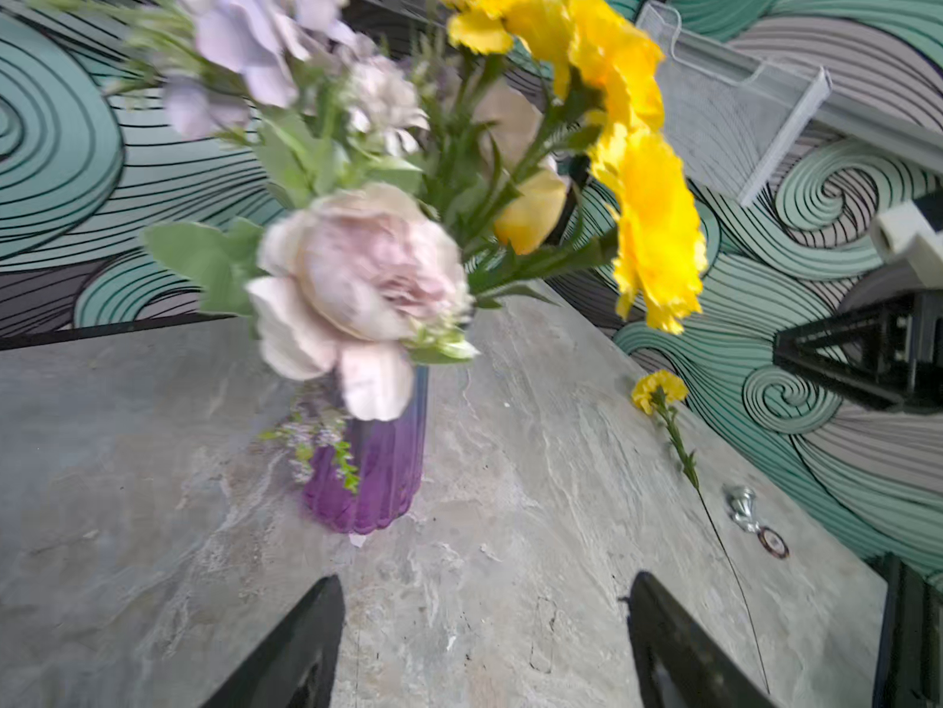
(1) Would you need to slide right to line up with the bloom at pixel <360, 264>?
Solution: no
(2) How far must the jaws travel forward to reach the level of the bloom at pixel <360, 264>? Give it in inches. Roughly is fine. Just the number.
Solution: 2
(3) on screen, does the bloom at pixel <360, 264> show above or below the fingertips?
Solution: above
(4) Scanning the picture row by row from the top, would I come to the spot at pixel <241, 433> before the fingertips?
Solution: yes
